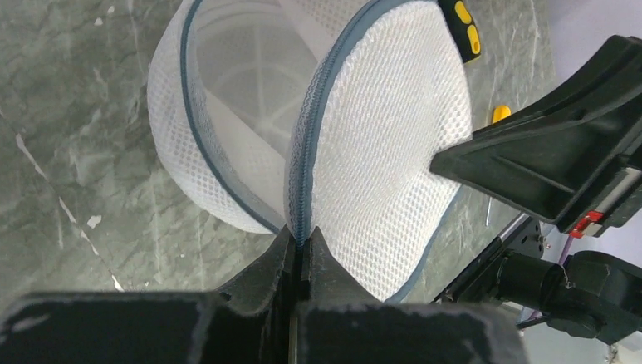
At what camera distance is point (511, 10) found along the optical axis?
0.449 meters

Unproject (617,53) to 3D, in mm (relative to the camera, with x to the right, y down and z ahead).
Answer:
(157, -68, 190)

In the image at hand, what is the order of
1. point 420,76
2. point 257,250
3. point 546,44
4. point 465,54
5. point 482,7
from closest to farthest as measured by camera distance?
point 420,76, point 257,250, point 465,54, point 482,7, point 546,44

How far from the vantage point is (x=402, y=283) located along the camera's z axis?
208 mm

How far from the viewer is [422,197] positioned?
22.2cm

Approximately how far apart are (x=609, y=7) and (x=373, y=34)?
0.528 meters

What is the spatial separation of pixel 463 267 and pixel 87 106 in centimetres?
41.3

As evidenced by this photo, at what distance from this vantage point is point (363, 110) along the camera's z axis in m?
0.158

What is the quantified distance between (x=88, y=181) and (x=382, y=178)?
17.8 centimetres

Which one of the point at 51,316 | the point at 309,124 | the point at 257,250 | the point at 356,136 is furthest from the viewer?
the point at 257,250

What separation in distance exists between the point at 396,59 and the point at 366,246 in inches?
3.73

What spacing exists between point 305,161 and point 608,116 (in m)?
0.167

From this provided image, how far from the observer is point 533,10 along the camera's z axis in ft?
1.566

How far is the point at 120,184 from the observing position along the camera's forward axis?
0.228 meters

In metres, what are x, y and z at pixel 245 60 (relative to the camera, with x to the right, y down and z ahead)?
(-0.051, -0.082, 0.243)

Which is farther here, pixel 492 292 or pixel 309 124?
pixel 492 292

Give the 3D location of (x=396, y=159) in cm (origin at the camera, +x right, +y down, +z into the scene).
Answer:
(4.1, -1.2, 19.5)

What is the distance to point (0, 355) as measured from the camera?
1.19 inches

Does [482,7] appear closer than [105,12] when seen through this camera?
No

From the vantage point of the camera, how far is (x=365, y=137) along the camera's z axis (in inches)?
6.58

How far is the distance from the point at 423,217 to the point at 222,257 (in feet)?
0.490

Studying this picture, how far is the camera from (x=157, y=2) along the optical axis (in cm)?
23.2
